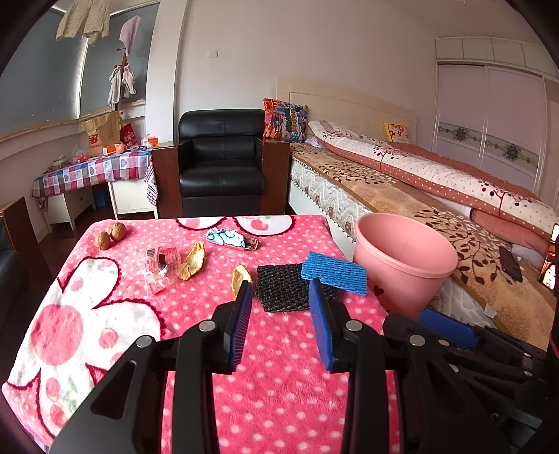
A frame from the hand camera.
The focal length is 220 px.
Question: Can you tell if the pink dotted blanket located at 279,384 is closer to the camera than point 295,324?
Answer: Yep.

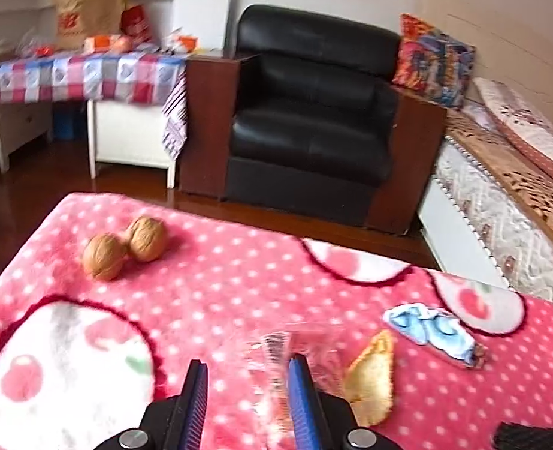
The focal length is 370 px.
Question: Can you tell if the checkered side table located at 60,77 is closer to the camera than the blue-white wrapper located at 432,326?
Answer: Nope.

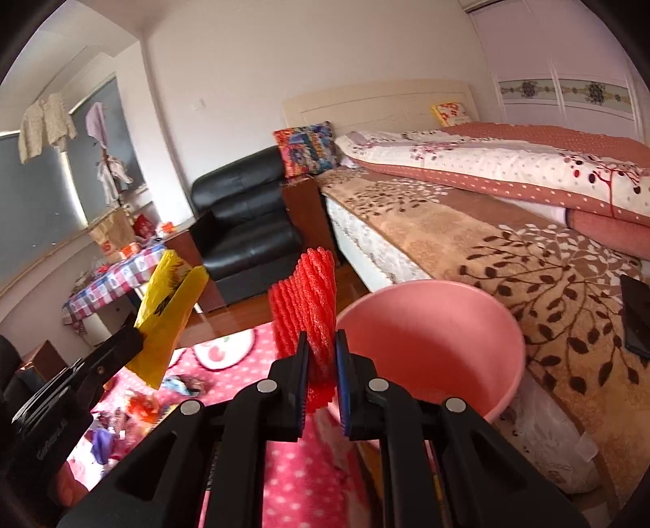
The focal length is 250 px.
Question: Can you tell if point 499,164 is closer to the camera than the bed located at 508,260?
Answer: Nope.

